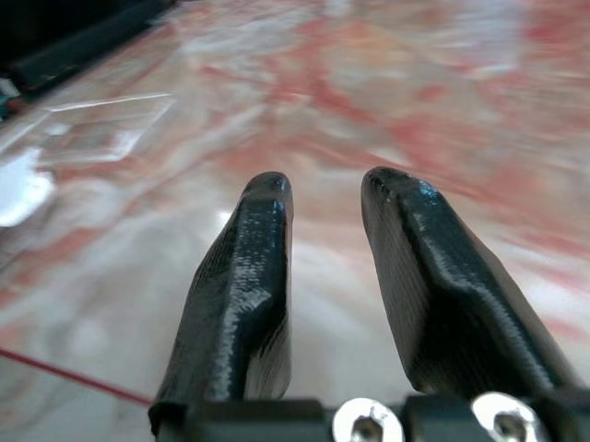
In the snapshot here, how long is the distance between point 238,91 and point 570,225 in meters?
0.31

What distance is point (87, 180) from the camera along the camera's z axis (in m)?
0.31

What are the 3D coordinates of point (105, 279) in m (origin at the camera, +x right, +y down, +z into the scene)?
(-0.113, 0.036, 0.224)

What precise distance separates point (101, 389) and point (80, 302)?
59 mm

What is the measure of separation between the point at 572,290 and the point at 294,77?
0.30 meters

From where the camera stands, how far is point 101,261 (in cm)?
23.5

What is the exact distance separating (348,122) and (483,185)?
11.2cm

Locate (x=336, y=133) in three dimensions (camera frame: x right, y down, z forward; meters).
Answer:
(0.031, -0.063, 0.271)

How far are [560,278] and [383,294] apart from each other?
11.9 cm

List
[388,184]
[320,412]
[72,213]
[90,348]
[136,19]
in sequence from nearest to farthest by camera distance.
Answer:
[320,412]
[388,184]
[90,348]
[72,213]
[136,19]

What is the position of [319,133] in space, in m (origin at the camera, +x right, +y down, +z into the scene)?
(0.019, -0.063, 0.276)

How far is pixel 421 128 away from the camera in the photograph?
253 mm

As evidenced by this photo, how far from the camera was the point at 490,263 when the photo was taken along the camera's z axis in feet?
0.20

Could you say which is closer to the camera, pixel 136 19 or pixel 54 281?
pixel 54 281

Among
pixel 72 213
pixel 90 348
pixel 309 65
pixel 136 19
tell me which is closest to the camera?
pixel 90 348

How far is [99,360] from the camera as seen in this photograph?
0.19 m

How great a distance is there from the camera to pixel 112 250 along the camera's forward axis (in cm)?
23.9

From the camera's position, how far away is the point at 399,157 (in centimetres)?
23.5

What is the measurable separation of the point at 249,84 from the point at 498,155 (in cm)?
25.9

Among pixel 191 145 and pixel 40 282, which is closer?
pixel 40 282

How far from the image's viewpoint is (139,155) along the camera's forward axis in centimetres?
32.0

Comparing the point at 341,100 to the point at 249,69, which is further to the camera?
the point at 249,69

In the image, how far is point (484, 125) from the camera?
244 millimetres
